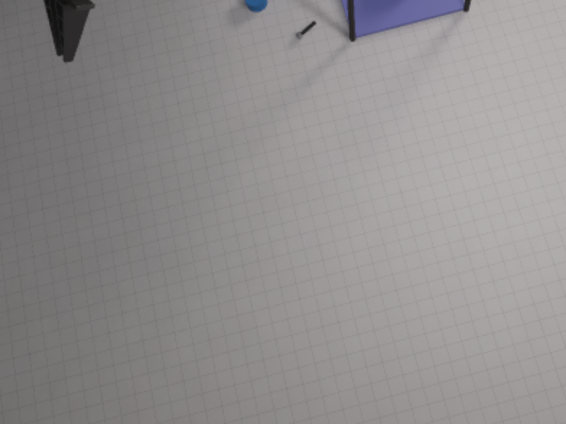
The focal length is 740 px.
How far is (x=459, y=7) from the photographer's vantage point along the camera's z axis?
1252 mm

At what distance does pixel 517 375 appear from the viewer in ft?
3.654

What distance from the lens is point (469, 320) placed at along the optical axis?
44.89 inches

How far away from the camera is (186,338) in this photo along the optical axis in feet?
3.896

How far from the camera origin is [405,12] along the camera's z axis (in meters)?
1.262

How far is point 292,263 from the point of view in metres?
1.194
